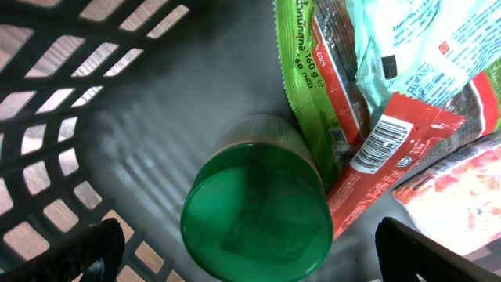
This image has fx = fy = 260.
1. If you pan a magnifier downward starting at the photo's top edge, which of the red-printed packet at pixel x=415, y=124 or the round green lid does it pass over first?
the red-printed packet
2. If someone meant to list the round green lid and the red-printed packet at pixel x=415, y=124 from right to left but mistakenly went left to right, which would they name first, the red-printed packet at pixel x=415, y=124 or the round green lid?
the round green lid
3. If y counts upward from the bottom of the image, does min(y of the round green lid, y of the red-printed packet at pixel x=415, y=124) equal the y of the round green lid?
yes
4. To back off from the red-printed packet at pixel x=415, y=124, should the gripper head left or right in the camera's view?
left
